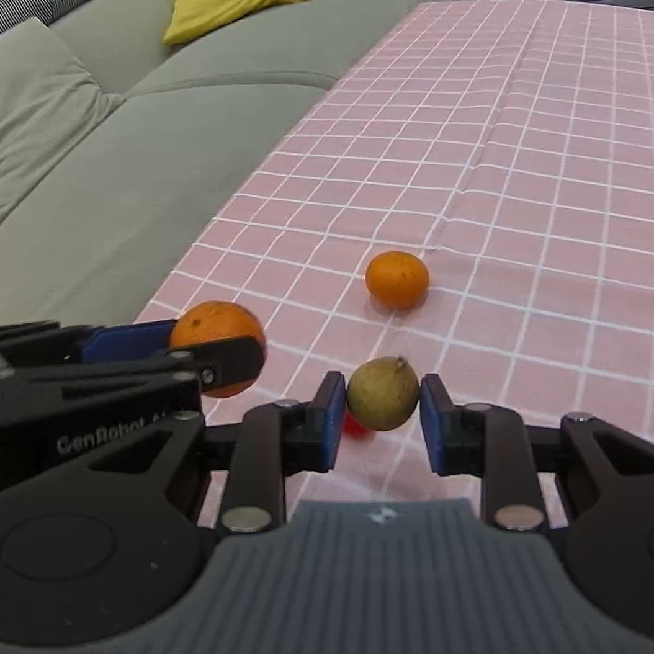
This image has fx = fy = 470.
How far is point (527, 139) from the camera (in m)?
0.448
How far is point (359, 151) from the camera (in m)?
0.498
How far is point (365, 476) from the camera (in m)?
0.260
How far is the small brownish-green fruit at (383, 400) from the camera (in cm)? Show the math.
Real span ≈ 2.3 cm
Endpoints: (383, 357), (383, 430)
Span in pixels = 430 - 357 = 73 px
Distance = focal length × real span / span in pixels = 470 × 2.3 / 73 = 14.8 cm
